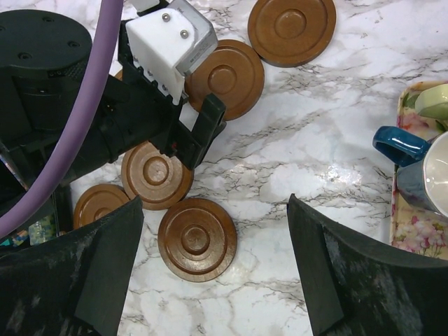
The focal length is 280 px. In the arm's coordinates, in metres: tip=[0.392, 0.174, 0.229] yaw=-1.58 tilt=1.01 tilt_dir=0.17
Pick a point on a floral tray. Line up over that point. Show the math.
Floral tray: pixel (418, 231)
Going straight down, the gripper lands at: (265, 203)
Offset right in the picture ≈ 0.169 m
Offset up in the picture ≈ -0.032 m
Picture right, in the arm's axes = (cos(yaw), sin(yaw)) = (cos(-1.58), sin(-1.58)) = (-0.009, -1.000)
Picture up, in the arm's axes = (-sin(yaw), cos(yaw)) = (1.000, -0.009)
Move = offset right × picture right + offset up × picture up = 0.169 × (-0.009, -1.000) + (-0.032) × (1.000, -0.009) = (-0.034, -0.169) m
Target = tip + move = (0.392, 0.174) + (-0.034, -0.169) = (0.358, 0.005) m
Length of the move = √((-0.034)² + (-0.169)²) = 0.172 m
Lined up before the move (within 0.02 m)? 0.172 ≥ 0.02, so no
